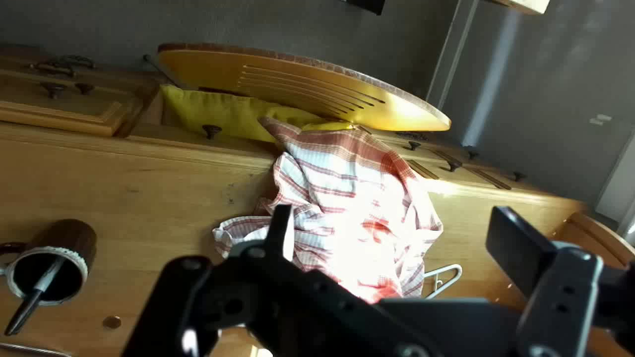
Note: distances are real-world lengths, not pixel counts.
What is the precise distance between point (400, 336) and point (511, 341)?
1.10 inches

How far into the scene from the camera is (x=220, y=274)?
112mm

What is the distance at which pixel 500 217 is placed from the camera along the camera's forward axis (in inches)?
5.94

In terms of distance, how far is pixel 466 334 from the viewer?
8.4cm

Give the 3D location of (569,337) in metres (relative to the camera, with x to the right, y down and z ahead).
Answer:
(0.050, 0.032, 0.073)

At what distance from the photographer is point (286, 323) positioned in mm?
97

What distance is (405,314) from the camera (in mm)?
91

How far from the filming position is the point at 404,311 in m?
0.09

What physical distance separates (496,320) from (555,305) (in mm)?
13

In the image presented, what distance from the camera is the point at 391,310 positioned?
0.09m

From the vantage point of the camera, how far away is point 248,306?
11.6cm

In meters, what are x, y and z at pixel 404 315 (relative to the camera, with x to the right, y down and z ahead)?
(0.021, 0.034, 0.091)

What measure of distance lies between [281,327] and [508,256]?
9.6 cm

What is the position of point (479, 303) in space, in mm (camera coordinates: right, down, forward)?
(41, 32, 94)

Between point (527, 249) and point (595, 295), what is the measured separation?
41 millimetres

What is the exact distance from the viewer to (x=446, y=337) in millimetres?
84

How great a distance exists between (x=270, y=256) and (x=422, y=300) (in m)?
0.05
